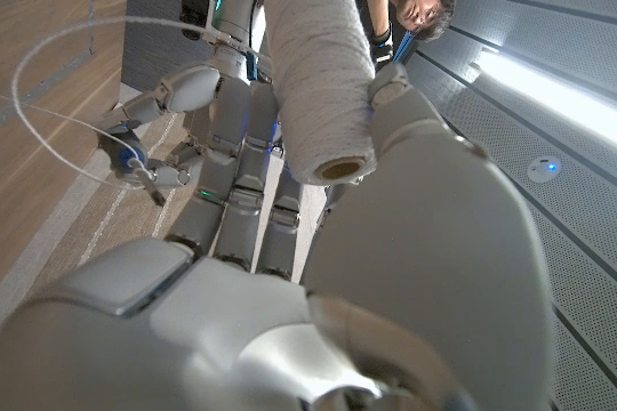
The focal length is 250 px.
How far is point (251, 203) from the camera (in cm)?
11.3
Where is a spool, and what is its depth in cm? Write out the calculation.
Position in the image: (323, 79)
Endpoints: (276, 95), (371, 82)
Span in the image = sqrt((371 - 276)^2 + (95 - 82)^2) = 96 px
Physical span: about 4.4 cm
Distance from the camera = focal length * physical span / span in the image = 250 * 4.4 / 96 = 11.5 cm
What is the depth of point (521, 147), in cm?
111.3
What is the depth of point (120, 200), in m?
0.641
